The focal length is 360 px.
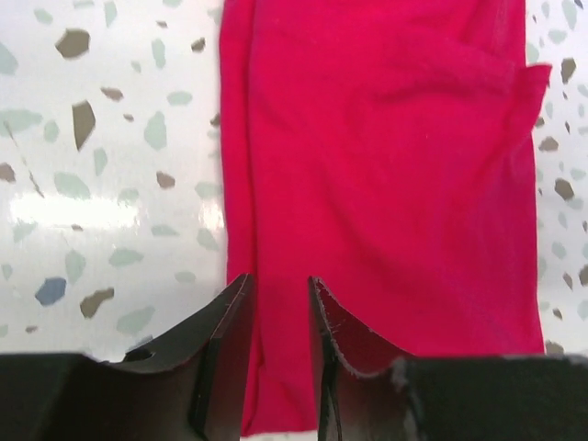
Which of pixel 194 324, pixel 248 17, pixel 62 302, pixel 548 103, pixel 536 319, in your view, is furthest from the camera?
pixel 548 103

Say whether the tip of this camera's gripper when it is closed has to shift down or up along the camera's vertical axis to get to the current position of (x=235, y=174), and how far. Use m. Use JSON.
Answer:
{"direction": "up", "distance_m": 0.053}

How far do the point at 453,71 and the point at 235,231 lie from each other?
0.622 ft

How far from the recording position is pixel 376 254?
22.3 cm

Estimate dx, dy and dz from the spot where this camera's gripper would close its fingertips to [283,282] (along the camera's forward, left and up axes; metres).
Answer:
(0.053, 0.001, -0.009)

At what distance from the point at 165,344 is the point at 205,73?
0.597 ft

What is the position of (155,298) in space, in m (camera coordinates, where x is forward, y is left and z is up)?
(0.199, 0.080, -0.042)

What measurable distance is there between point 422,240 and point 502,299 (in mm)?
75

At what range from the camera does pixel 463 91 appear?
0.253 m

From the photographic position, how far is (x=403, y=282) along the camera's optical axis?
226 mm

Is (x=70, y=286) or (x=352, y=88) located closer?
(x=70, y=286)

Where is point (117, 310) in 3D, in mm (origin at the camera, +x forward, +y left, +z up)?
(193, 99, -47)

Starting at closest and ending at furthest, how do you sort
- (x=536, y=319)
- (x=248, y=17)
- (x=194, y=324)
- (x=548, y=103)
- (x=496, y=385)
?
(x=496, y=385), (x=194, y=324), (x=248, y=17), (x=536, y=319), (x=548, y=103)

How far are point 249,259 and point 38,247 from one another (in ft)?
0.360

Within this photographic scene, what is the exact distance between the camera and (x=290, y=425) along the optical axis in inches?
7.86

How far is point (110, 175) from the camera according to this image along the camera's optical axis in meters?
0.197

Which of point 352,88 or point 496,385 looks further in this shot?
point 352,88

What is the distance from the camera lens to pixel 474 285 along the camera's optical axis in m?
0.241

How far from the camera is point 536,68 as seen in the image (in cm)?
25.8

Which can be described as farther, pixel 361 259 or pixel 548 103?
pixel 548 103

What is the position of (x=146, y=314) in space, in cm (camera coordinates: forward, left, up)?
(19.7, 8.5, -5.0)

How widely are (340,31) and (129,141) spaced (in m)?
0.148

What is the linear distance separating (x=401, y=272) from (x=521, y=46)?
0.672 feet

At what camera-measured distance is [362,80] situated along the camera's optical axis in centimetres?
23.3

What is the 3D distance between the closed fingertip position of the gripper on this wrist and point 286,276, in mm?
55

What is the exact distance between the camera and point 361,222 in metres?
0.222

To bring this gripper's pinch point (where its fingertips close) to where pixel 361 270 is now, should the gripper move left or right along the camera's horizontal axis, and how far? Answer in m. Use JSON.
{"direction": "right", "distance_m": 0.046}
